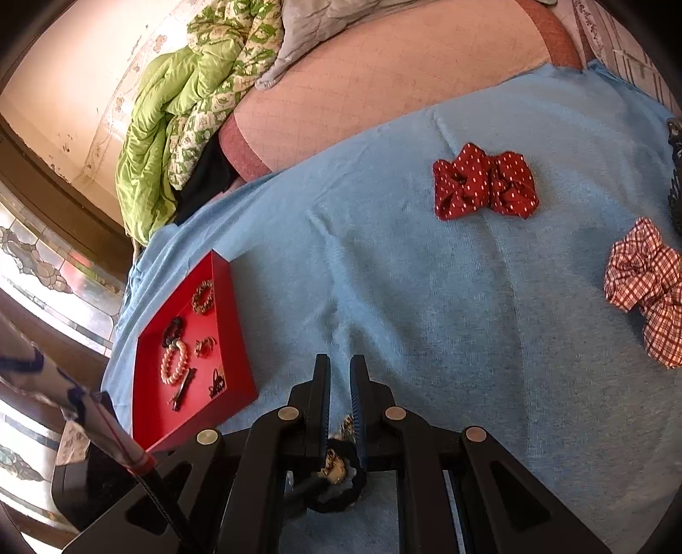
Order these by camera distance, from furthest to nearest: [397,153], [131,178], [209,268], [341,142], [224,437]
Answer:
[131,178] → [341,142] → [209,268] → [397,153] → [224,437]

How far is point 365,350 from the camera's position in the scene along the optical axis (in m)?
0.185

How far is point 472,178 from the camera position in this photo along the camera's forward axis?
0.525 feet

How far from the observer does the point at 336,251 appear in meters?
0.255

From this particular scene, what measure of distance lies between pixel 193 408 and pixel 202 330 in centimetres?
10.8

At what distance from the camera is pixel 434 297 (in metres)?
0.176

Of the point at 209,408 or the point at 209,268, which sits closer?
the point at 209,408

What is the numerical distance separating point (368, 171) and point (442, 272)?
18.3 cm

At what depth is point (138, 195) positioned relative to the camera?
530mm

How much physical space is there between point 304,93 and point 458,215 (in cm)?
38.6

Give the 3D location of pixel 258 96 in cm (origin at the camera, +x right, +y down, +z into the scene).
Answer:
(-15.2, -38.7, 38.9)

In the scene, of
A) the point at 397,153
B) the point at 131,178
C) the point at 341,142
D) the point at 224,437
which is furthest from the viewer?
the point at 131,178

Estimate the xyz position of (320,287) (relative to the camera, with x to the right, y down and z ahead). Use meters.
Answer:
(-0.015, -0.005, 0.242)

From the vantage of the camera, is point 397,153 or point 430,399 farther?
point 397,153

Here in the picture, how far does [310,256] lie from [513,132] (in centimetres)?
27.6

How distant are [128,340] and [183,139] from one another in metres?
0.486

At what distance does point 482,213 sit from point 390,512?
0.225m

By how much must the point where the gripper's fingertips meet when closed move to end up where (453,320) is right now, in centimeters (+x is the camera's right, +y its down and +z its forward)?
(7.6, -1.9, 3.1)

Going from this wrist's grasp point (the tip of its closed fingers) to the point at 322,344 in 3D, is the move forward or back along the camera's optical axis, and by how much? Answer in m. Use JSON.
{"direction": "forward", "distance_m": 0.080}

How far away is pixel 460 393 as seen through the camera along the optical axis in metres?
0.134

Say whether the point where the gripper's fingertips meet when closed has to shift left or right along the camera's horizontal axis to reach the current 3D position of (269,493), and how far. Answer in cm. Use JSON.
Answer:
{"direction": "left", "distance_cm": 1.7}

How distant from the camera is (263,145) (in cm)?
45.5

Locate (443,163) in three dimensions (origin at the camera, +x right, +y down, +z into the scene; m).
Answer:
(0.093, -0.113, 0.194)

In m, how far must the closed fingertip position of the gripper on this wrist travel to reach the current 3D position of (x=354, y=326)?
0.073

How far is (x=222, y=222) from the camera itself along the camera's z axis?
1.593 ft

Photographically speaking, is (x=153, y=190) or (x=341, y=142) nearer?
(x=341, y=142)

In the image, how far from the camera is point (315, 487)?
0.129m
